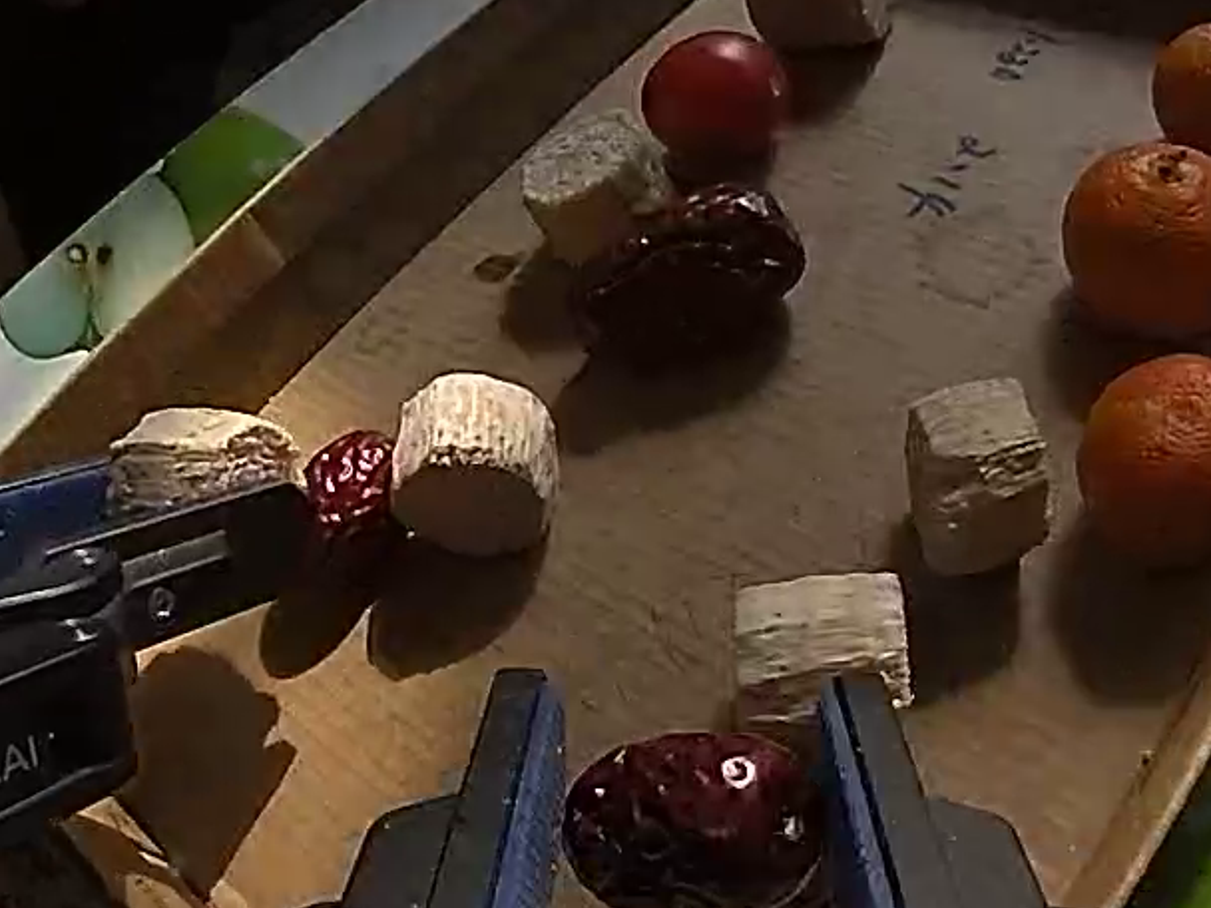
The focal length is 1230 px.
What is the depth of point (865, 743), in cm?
10.7
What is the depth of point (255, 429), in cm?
19.7
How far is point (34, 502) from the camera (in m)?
0.183
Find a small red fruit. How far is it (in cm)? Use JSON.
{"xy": [355, 472], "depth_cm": 21.2}
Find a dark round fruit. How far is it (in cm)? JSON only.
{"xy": [688, 823], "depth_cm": 11.2}
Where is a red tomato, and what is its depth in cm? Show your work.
Location: (710, 94)
Edges: (642, 98), (785, 98)
Span in pixels = 785 - 642 = 143 px
Real span: about 3.1 cm
Distance = focal length * real span / span in pixels = 1230 * 3.1 / 143 = 26.7 cm
